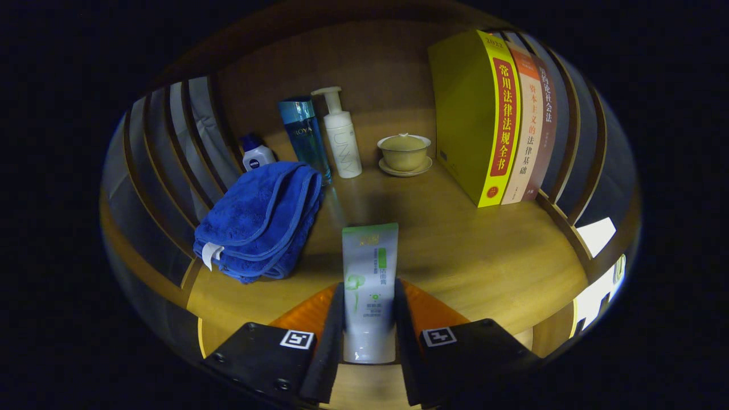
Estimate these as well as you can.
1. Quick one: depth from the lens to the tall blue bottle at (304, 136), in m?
Approx. 0.241 metres
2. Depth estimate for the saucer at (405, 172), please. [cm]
Approx. 28.7 centimetres
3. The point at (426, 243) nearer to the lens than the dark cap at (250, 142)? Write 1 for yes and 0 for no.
1
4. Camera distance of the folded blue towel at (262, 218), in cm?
Approx. 16.7 centimetres
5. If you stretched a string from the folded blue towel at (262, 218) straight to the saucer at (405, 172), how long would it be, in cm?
Approx. 22.0 centimetres
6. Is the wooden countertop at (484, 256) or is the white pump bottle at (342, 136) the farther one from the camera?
The white pump bottle
